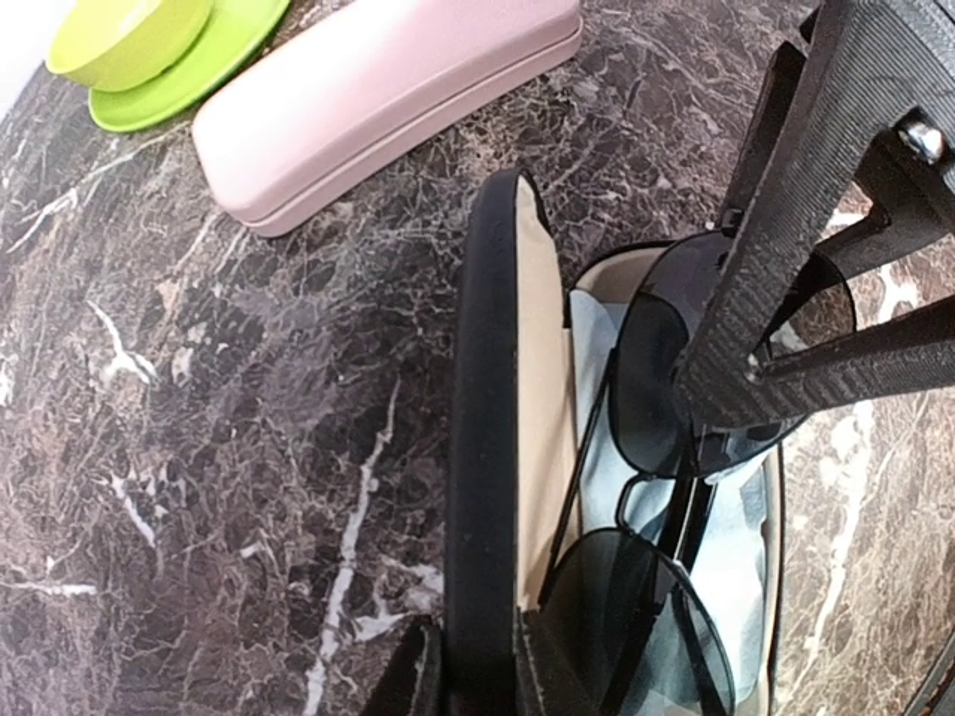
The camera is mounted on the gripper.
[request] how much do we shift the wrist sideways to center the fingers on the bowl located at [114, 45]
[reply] left: 6.9 inches
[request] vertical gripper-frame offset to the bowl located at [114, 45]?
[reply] up: 6.1 inches
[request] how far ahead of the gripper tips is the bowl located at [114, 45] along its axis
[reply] approximately 6.3 inches
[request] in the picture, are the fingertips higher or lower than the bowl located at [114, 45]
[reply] lower
